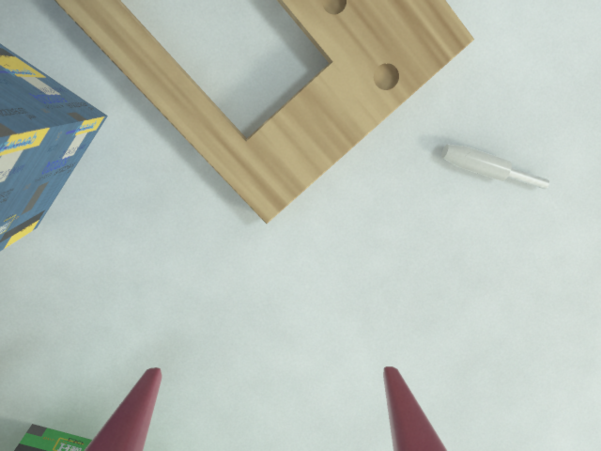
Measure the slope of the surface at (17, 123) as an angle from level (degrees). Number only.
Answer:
90
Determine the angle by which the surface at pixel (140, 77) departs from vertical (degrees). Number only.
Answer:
90
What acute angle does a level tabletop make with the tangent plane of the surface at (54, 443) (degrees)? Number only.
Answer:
90
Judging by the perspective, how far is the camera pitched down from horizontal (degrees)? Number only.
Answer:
75
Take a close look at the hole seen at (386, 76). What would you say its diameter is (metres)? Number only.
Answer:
0.009
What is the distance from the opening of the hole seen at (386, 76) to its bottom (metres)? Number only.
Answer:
0.003
